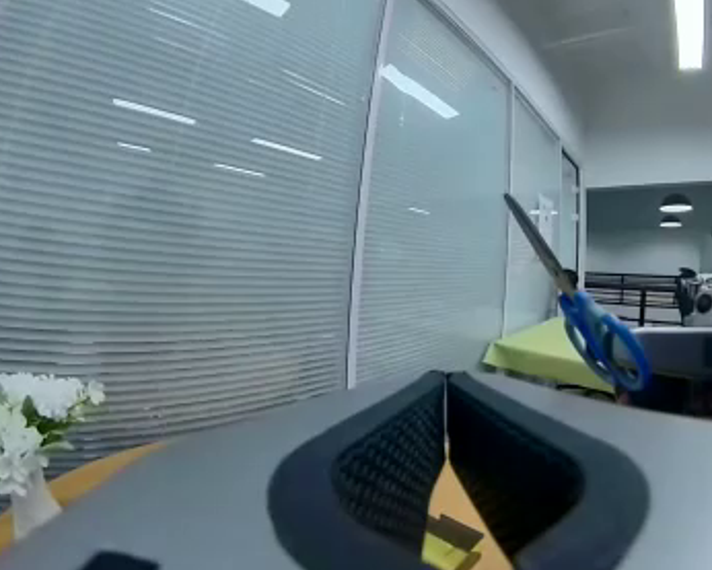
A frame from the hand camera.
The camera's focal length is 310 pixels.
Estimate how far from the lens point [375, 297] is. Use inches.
~42.3 inches.
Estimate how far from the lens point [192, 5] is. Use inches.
~22.7 inches.
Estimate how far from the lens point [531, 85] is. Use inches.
~69.6 inches.
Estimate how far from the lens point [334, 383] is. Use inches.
~40.0 inches.
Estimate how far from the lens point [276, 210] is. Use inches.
~32.9 inches.
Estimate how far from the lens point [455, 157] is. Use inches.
~49.9 inches.
